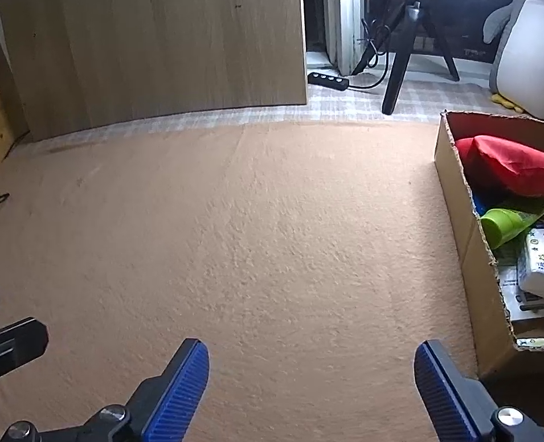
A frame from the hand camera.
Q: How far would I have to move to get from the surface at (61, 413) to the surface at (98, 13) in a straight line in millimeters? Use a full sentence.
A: Going straight from the surface at (61, 413) to the surface at (98, 13) covers 532 mm.
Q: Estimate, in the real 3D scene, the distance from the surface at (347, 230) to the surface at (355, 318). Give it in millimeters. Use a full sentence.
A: The segment joining the surface at (347, 230) and the surface at (355, 318) has a length of 89 mm.
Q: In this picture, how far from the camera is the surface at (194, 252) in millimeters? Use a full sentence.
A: The estimated depth of the surface at (194, 252) from the camera is 325 mm.
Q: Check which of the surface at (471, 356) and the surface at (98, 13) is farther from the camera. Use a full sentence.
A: Of the surface at (471, 356) and the surface at (98, 13), the more remote from the camera is the surface at (98, 13).
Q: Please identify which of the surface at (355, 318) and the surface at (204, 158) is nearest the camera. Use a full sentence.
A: Between the surface at (355, 318) and the surface at (204, 158), the one that comes first in depth is the surface at (355, 318).
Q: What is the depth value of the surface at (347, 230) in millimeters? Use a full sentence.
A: The surface at (347, 230) has a depth from the camera of 314 mm.
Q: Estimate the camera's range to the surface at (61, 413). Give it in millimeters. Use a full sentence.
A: The surface at (61, 413) appears at a camera distance of 229 mm.
